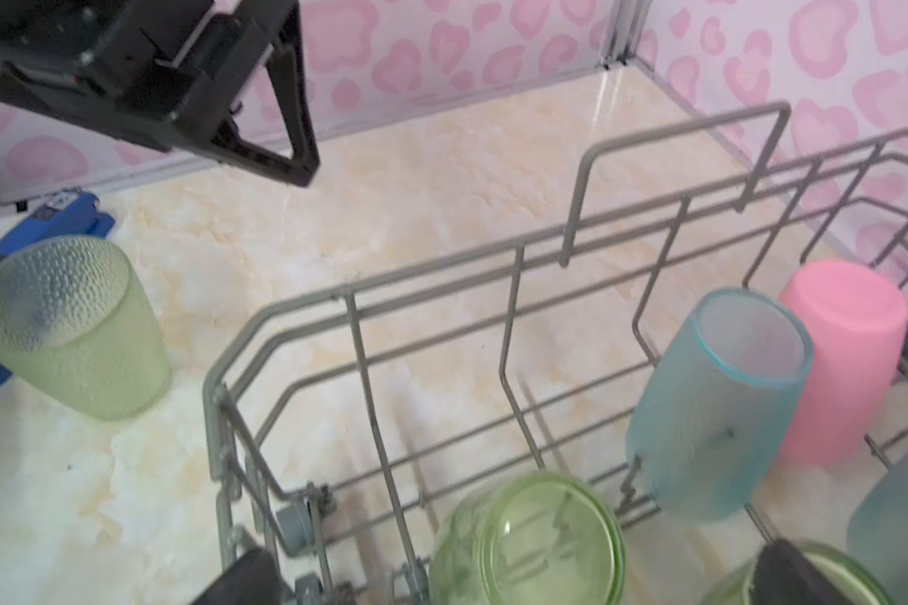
Counting only the direction the gripper points, the translucent green cup near [57, 314] is ahead of the jaw tips by 0.22 m.
Measured at the fingertips, my distance to the solid pink cup near [846, 300] is 0.28 m.
The lateral offset of the translucent green cup near [57, 314] from the gripper fingertips is 0.27 m left.
